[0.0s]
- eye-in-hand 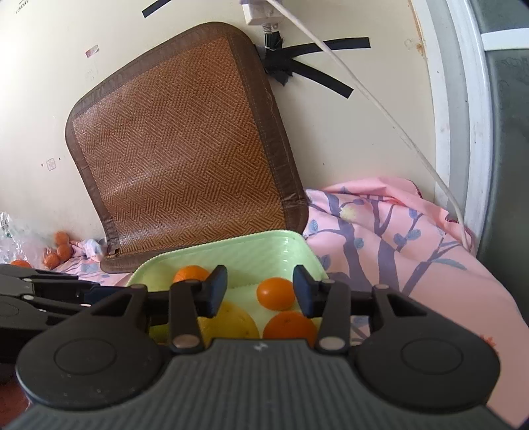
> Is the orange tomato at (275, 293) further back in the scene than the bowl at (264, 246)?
No.
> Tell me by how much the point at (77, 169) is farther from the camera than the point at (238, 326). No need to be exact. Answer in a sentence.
It's 0.27 meters deeper.
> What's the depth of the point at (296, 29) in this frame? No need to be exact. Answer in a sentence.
The camera is 0.29 meters from the point at (296, 29).
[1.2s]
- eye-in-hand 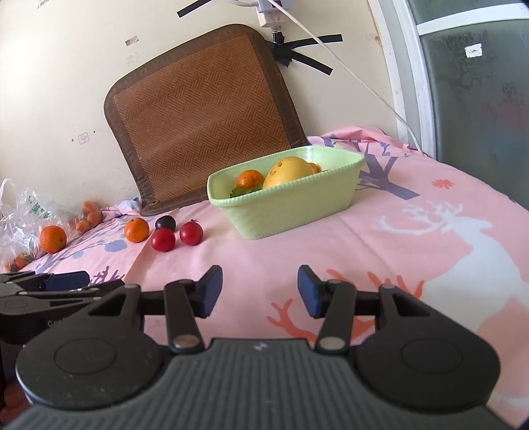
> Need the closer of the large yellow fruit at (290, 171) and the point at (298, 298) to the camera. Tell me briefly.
The point at (298, 298).
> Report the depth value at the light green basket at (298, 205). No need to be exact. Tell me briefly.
0.24 meters.
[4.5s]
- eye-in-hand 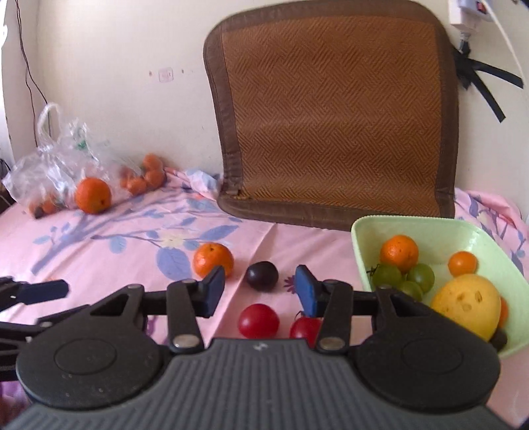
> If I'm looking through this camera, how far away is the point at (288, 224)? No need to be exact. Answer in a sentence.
The camera is 0.33 meters from the point at (288, 224).
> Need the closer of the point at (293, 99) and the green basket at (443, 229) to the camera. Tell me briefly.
The green basket at (443, 229), by the look of it.
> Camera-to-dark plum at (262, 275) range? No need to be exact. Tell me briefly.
Close to 0.21 meters.
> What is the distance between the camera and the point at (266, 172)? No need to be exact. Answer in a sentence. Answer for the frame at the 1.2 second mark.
Its depth is about 0.38 meters.
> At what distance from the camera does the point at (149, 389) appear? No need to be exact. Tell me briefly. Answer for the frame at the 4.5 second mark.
About 0.04 meters.
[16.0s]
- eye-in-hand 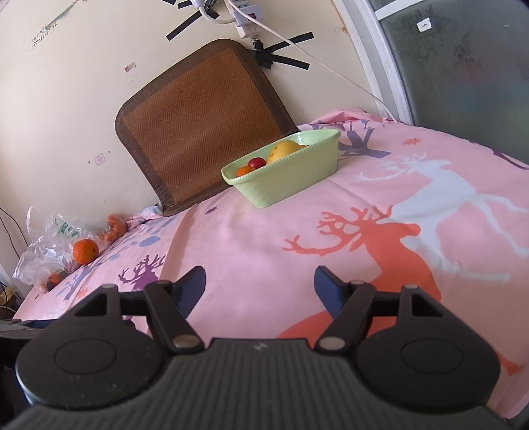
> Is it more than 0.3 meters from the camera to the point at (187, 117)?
Yes.
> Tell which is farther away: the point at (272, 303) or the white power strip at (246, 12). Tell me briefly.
Farther: the white power strip at (246, 12)
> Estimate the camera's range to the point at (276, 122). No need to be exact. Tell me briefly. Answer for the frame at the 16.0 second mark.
Depth: 0.57 meters.
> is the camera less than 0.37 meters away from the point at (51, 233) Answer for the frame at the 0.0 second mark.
No.
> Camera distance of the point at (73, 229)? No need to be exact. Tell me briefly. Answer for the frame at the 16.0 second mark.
Somewhere near 0.52 meters.
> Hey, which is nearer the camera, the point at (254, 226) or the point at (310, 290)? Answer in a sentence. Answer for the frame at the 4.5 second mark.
The nearer one is the point at (310, 290).
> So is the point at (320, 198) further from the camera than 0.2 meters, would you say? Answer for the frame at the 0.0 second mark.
Yes.
